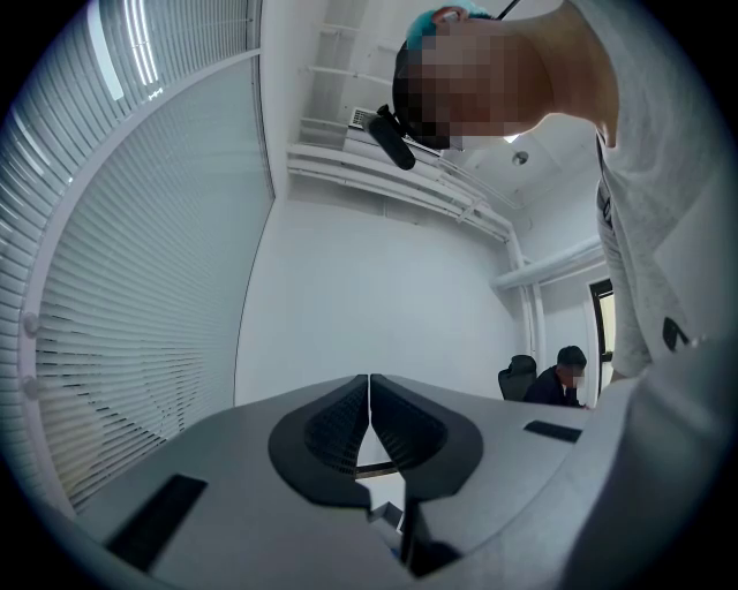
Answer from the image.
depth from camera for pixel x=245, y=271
39.6 in
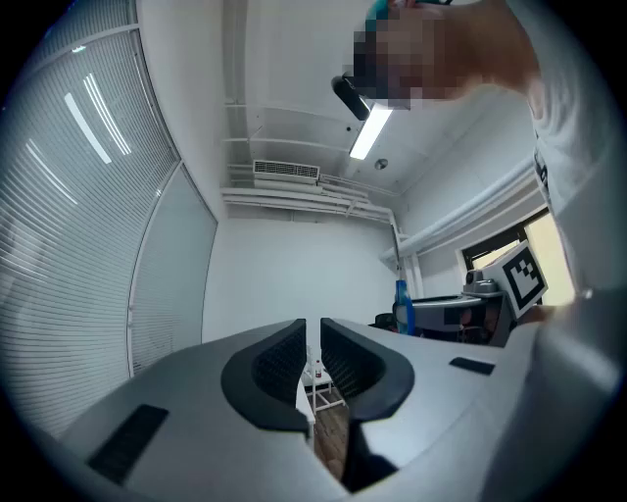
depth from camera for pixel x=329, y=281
85.7 in
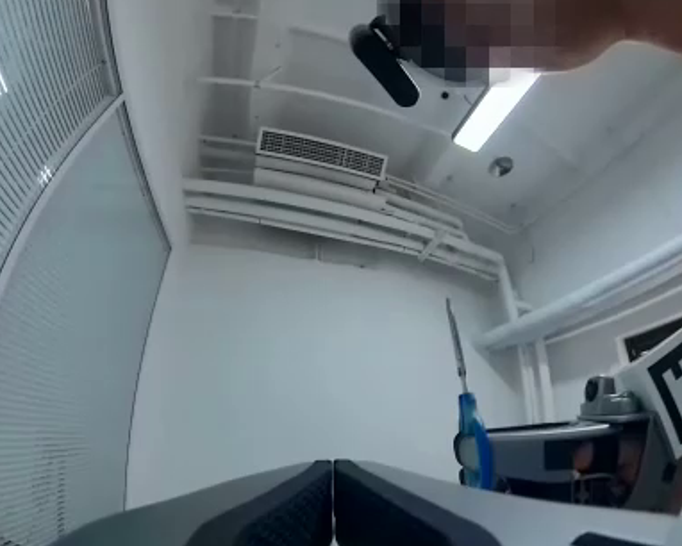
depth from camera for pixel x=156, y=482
42.3 in
